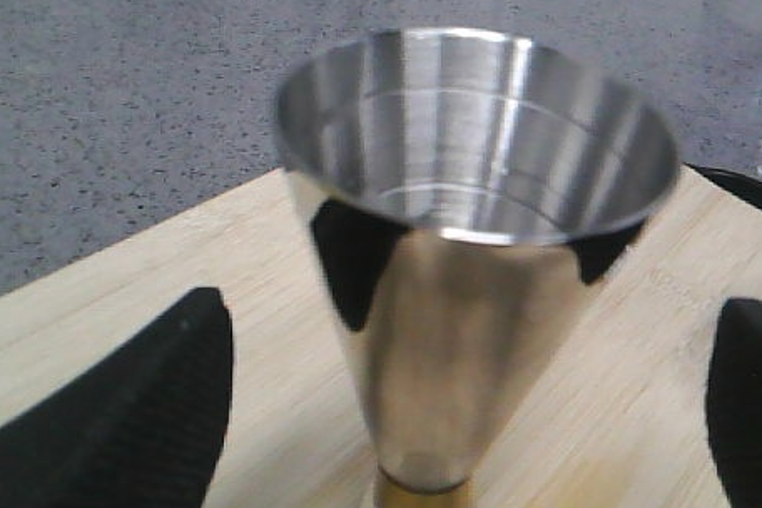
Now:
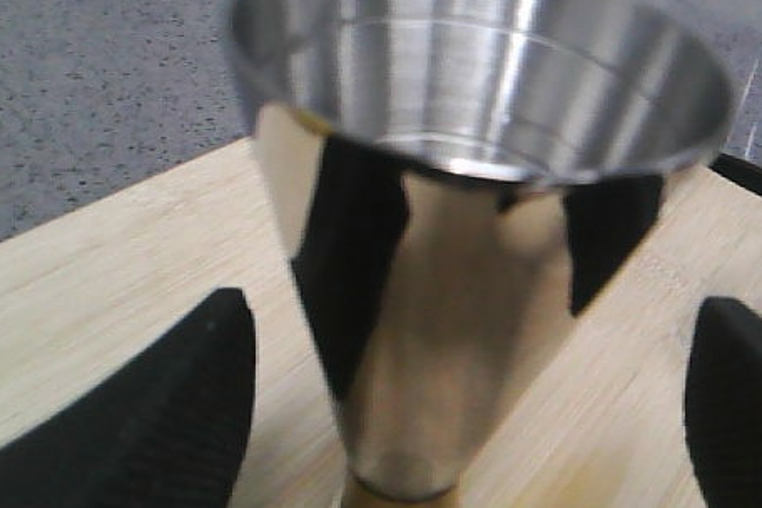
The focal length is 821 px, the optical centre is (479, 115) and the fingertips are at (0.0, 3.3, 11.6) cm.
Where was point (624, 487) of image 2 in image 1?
[633, 488]
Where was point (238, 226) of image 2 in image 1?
[280, 248]
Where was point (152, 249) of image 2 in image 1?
[205, 269]
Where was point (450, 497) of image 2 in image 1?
[464, 489]
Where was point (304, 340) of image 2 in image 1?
[338, 354]
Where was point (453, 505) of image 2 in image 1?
[467, 496]
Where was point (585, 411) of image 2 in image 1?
[598, 419]
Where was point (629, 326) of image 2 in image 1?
[641, 340]
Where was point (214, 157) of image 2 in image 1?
[259, 183]
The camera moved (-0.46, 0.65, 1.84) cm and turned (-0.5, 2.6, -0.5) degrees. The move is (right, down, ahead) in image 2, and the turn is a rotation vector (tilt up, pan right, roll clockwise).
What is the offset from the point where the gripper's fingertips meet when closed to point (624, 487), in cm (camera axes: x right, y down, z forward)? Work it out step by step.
Same point in image 1: (633, 488)
Lens distortion: small
Without the rotation = (633, 488) rotated by (0.5, -2.6, 0.5) degrees = (591, 478)
Shift in x = 591 - 624 = -33 px
Pixels from centre = 591 - 479 = 112 px
Depth = (focal length * move right - pixels from centre * move ahead) / shift = (821 * (-0.46) - 112 * 1.84) / (-33) = (-377.66 - 206.08) / (-33) = -583.74 / (-33) = 17.7 cm
Right of the camera = (x - centre x) * depth / focal length = (624 - 479) * 17.7 / 821 = 3.1 cm
Down from the camera = (y - centre y) * depth / focal length = (487 - 115) * 17.7 / 821 = 8.0 cm
Offset = (right, down, depth) - fingertips = (3.1, 8.0, 17.7) - (0.0, 3.3, 11.6) = (3.1, 4.7, 6.1) cm
Between the fingers? no
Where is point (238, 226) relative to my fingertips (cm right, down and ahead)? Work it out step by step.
Same point in image 1: (280, 248)
Lens distortion: small
Without the rotation = (280, 248) rotated by (0.5, -2.6, 0.5) degrees = (239, 240)
Shift in y = 240 - 226 = 14 px
Pixels from centre = 240 - 115 = 125 px
Depth = (focal length * move down - pixels from centre * move ahead) / shift = (821 * 0.65 - 125 * 1.84) / 14 = (533.65 - 230) / 14 = 303.65 / 14 = 21.7 cm
Right of the camera = (x - centre x) * depth / focal length = (238 - 479) * 21.7 / 821 = -6.4 cm
Down from the camera = (y - centre y) * depth / focal length = (226 - 115) * 21.7 / 821 = 2.9 cm
Offset = (right, down, depth) - fingertips = (-6.4, 2.9, 21.7) - (0.0, 3.3, 11.6) = (-6.4, -0.4, 10.1) cm
Between the fingers? no
